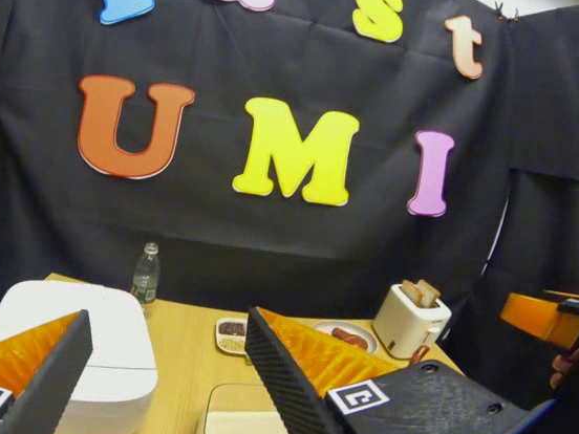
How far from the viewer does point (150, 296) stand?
2.292 ft

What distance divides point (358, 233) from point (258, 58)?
24.11 inches

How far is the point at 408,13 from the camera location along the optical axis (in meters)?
0.846

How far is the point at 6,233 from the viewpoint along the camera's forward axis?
0.688 meters

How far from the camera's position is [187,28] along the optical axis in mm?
709

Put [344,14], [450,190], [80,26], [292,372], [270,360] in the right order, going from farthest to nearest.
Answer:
1. [450,190]
2. [344,14]
3. [80,26]
4. [270,360]
5. [292,372]

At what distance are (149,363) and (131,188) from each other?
554 mm

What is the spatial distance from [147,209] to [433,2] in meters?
1.177

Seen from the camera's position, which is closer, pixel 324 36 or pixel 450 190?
pixel 324 36

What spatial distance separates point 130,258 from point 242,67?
0.649 meters

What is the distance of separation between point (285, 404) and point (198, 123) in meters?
0.808

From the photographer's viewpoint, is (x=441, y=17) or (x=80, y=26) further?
(x=441, y=17)

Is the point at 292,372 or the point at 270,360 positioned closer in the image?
the point at 292,372

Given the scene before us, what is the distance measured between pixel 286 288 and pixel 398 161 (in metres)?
0.517

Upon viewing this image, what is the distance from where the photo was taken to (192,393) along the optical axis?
514mm

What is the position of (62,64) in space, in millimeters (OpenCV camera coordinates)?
(-572, -451, 637)

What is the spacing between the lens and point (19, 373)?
0.235ft

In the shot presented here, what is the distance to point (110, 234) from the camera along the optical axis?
2.551 ft

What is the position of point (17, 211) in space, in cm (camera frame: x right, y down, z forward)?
(-71.9, 0.8, 68.4)

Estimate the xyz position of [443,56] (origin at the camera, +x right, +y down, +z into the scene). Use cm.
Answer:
(52.9, -52.0, 86.6)

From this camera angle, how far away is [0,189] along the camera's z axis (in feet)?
2.132

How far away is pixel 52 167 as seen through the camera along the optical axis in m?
0.688

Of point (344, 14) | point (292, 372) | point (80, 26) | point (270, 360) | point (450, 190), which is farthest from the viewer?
point (450, 190)
